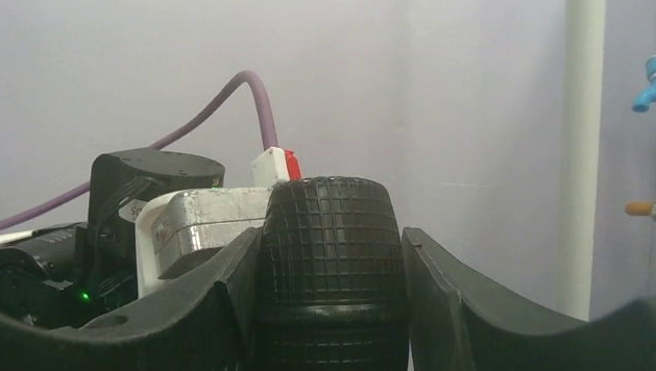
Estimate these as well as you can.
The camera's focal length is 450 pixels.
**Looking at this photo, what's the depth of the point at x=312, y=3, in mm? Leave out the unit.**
606

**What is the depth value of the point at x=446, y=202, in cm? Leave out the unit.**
67.4

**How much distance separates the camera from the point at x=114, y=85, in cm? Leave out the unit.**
59.0

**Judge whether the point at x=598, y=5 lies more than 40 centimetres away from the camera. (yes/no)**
no

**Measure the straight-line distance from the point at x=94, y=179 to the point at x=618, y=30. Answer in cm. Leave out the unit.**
74.0

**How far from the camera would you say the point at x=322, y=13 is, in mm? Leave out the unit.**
609

